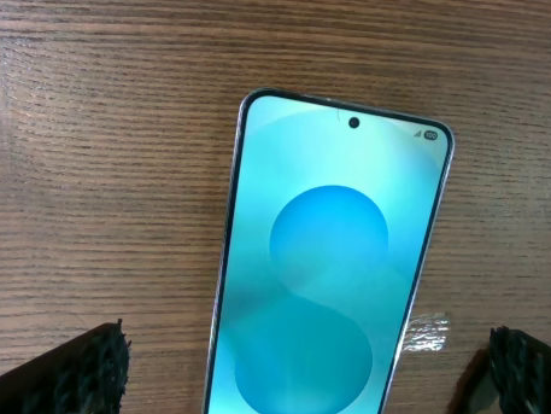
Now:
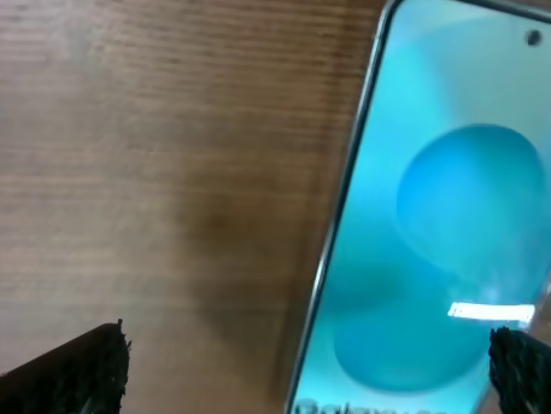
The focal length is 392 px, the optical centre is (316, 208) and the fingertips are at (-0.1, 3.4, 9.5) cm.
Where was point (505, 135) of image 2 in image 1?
[349, 192]
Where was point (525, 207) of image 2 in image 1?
[375, 246]
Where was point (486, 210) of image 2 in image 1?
[345, 250]
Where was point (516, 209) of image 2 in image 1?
[369, 248]
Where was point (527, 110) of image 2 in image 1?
[361, 173]
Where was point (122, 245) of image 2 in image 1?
[42, 298]
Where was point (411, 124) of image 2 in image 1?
[275, 188]
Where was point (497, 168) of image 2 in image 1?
[347, 216]
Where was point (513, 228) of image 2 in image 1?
[369, 263]
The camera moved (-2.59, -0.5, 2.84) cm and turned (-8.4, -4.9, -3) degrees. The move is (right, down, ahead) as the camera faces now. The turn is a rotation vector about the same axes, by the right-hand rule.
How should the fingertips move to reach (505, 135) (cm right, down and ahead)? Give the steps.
Same point in image 1: (349, 192)
Lens distortion: small
Corrected for the turn = (349, 192) rotated by (8.4, 4.9, 3) degrees = (386, 136)
Parallax in x = 386 - 505 = -119 px
Pixels from centre = 386 - 316 = 70 px
Depth = (focal length * move right - pixels from centre * move ahead) / parallax = (392 * (-2.59) - 70 * 2.84) / (-119) = (-1015.28 - 198.8) / (-119) = -1214.08 / (-119) = 10.2 cm
Right of the camera = (x - centre x) * depth / focal length = (505 - 316) * 10.2 / 392 = 4.9 cm
Down from the camera = (y - centre y) * depth / focal length = (135 - 208) * 10.2 / 392 = -1.9 cm
Offset = (right, down, depth) - fingertips = (4.9, -1.9, 10.2) - (-0.1, 3.4, 9.5) = (5.0, -5.3, 0.7) cm
Between the fingers? no
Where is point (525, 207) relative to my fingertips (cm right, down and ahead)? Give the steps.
Same point in image 1: (375, 246)
Lens distortion: small
Corrected for the turn = (375, 246) rotated by (8.4, 4.9, 3) degrees = (409, 192)
Parallax in x = 409 - 525 = -116 px
Pixels from centre = 409 - 316 = 93 px
Depth = (focal length * move right - pixels from centre * move ahead) / parallax = (392 * (-2.59) - 93 * 2.84) / (-116) = (-1015.28 - 264.12) / (-116) = -1279.4 / (-116) = 11.0 cm
Right of the camera = (x - centre x) * depth / focal length = (525 - 316) * 11.0 / 392 = 5.9 cm
Down from the camera = (y - centre y) * depth / focal length = (207 - 208) * 11.0 / 392 = 0.0 cm
Offset = (right, down, depth) - fingertips = (5.9, 0.0, 11.0) - (-0.1, 3.4, 9.5) = (6.0, -3.4, 1.5) cm
Between the fingers? no
